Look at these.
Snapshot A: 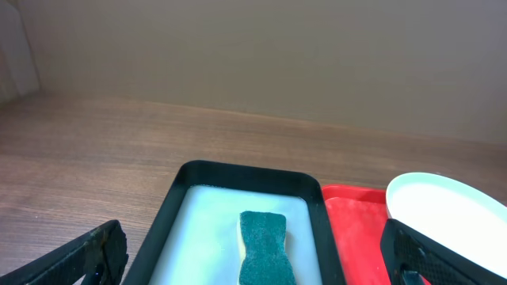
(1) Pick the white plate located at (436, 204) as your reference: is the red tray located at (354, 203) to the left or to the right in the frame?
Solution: Left
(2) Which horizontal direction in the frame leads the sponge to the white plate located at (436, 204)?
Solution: Right
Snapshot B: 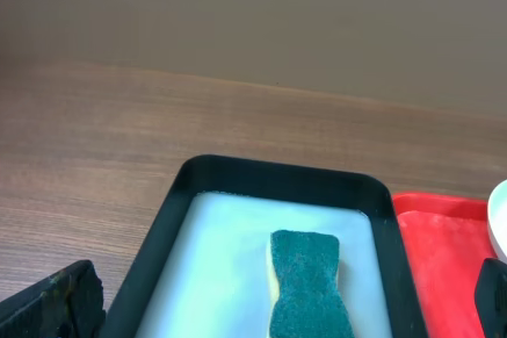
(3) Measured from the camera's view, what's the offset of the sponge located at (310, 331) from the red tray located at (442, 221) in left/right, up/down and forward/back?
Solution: Left 0.138 m / down 0.038 m / back 0.143 m
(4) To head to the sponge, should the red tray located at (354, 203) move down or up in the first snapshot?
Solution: Down
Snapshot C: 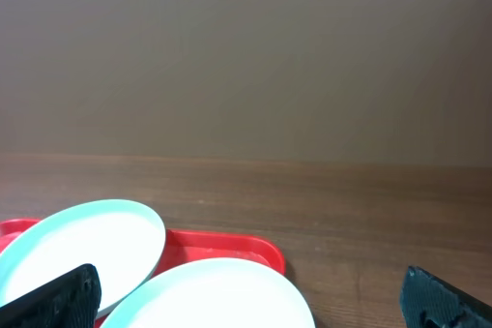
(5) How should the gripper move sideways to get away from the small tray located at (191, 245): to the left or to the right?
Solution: Right
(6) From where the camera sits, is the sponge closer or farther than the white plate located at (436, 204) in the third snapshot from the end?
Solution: Closer
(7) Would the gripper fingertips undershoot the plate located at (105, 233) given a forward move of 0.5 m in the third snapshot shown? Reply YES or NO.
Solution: NO
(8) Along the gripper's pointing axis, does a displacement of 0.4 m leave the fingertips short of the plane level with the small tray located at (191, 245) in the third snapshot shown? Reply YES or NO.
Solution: NO
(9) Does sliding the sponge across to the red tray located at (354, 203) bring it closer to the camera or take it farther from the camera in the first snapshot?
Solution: Farther
